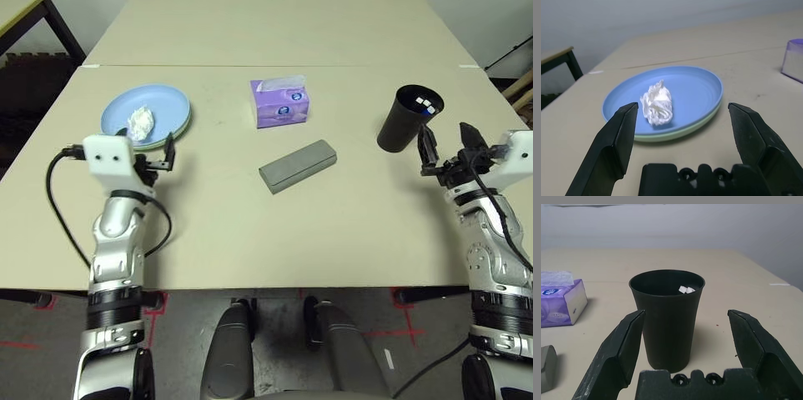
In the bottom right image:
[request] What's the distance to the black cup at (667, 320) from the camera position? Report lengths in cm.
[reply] about 17.4 centimetres
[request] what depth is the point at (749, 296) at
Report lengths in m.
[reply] about 0.411 metres
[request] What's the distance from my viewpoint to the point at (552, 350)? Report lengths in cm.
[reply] about 22.4 centimetres
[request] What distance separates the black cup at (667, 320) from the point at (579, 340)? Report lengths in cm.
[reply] about 17.7 centimetres
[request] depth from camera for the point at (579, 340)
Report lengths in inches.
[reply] about 10.4 inches
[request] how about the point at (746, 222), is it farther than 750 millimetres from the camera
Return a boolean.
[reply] true
